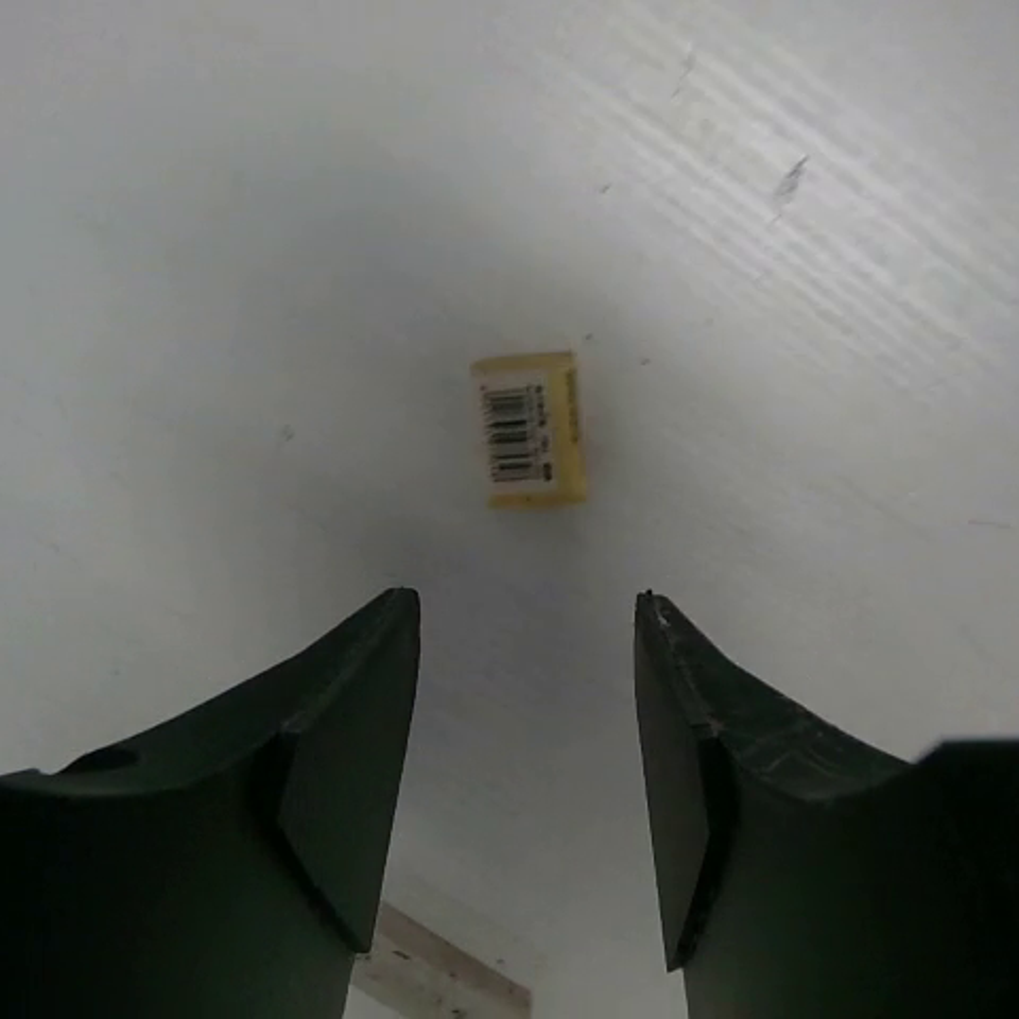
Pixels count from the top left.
* **the small yellow block longest visible dimension (centimeters):** 3.2
